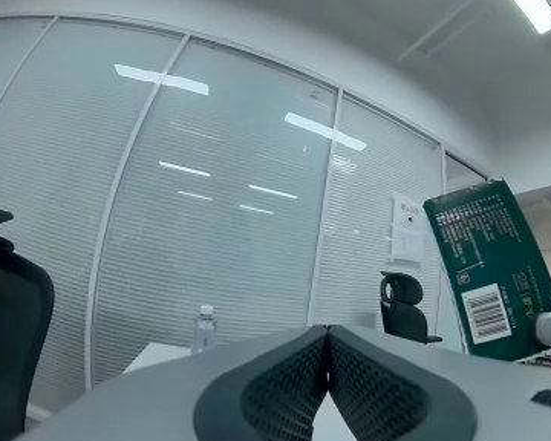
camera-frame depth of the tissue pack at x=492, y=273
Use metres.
0.14 meters from the camera.
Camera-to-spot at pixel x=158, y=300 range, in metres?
The spot at pixel x=158, y=300 sits about 1.04 meters away.
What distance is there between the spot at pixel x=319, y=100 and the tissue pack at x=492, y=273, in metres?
That's roughly 1.52 meters.
